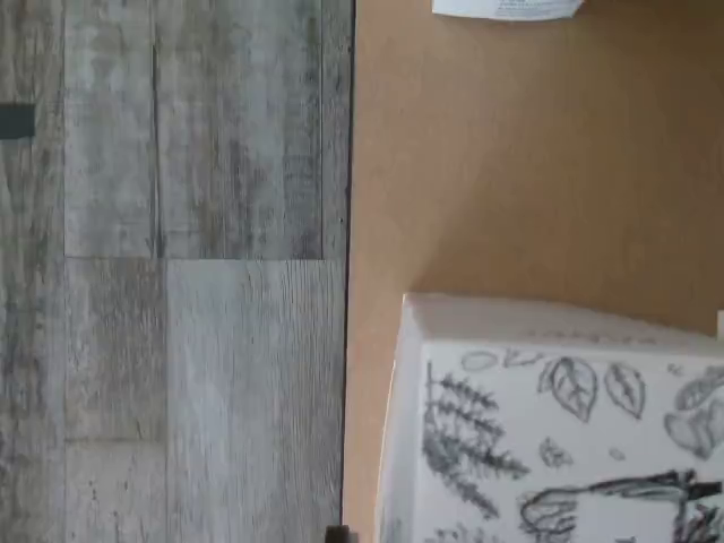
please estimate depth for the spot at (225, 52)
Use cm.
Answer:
36
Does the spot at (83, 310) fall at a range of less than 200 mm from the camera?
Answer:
No
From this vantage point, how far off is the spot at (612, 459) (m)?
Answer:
0.10
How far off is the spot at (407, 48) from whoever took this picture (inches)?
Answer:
11
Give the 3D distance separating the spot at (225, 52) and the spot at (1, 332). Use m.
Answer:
0.19
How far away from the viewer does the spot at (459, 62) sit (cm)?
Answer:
28
